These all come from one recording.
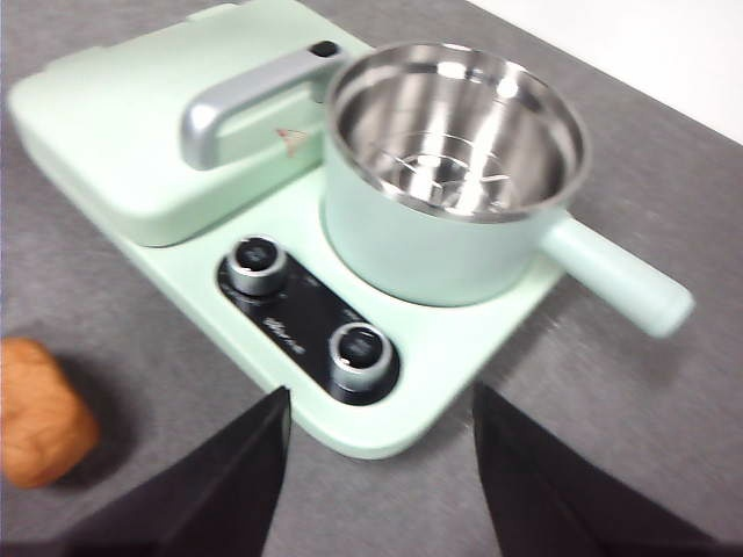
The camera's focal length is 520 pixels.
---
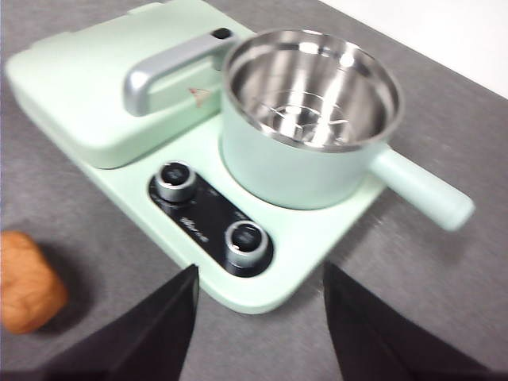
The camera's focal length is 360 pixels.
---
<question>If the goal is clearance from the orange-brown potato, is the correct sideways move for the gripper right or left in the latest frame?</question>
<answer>right</answer>
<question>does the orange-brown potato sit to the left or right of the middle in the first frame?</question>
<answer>left</answer>
